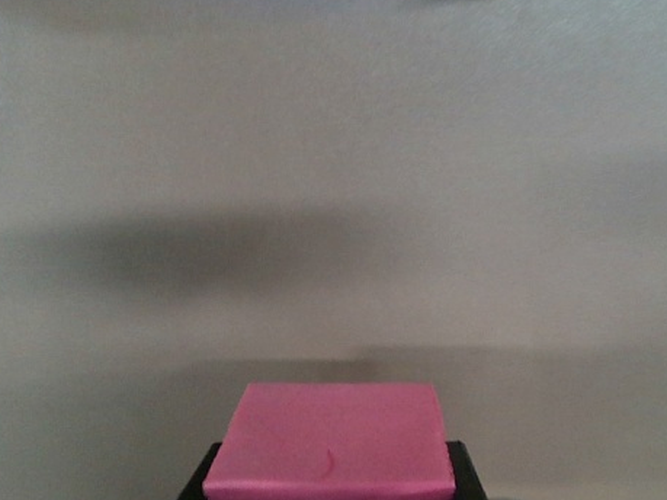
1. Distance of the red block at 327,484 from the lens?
It's roughly 0.130 meters from the lens.
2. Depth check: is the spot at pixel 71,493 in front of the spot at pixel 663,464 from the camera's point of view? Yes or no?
no
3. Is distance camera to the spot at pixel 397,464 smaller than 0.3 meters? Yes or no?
yes
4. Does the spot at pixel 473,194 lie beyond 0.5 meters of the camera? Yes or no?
no
